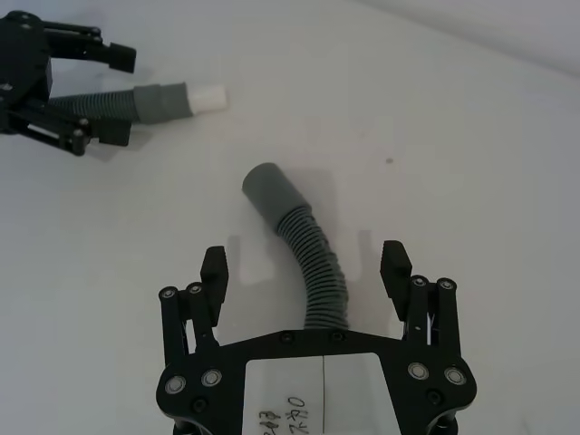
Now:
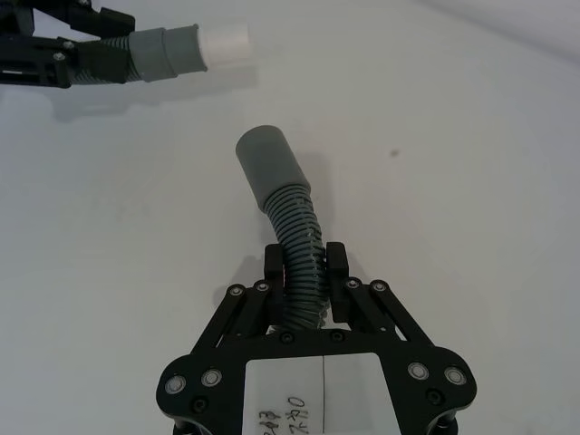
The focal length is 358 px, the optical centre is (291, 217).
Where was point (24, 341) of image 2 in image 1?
[36, 354]
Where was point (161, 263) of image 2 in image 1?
[161, 285]
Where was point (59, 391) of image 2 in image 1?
[66, 398]
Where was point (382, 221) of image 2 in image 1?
[352, 249]
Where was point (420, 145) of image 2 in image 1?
[384, 185]
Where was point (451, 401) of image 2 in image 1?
on the gripper
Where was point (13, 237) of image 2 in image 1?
[28, 262]
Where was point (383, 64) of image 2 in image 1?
[354, 117]
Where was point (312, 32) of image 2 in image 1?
[294, 89]
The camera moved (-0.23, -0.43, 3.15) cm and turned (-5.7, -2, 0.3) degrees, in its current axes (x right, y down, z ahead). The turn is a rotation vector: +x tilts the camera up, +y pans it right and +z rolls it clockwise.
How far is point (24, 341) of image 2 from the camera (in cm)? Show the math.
Match in image 1: (36, 354)
Lens distortion: small
Corrected for the turn = (36, 354) rotated by (5.7, 2, -0.3) degrees = (63, 313)
Parallax in x = 63 - 24 = 39 px
Pixels from centre = 63 - 291 = -228 px
Depth = (focal length * move right - pixels from centre * move ahead) / parallax = (358 * (-0.23) - (-228) * 3.15) / 39 = (-82.34 - (-718.2)) / 39 = 635.86 / 39 = 16.3 cm
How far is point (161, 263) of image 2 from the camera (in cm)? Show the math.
Match in image 1: (161, 285)
Lens distortion: small
Corrected for the turn = (161, 285) rotated by (5.7, 2, -0.3) degrees = (177, 249)
Parallax in x = 177 - 161 = 16 px
Pixels from centre = 177 - 291 = -114 px
Depth = (focal length * move right - pixels from centre * move ahead) / parallax = (358 * (-0.23) - (-114) * 3.15) / 16 = (-82.34 - (-359.1)) / 16 = 276.76 / 16 = 17.3 cm
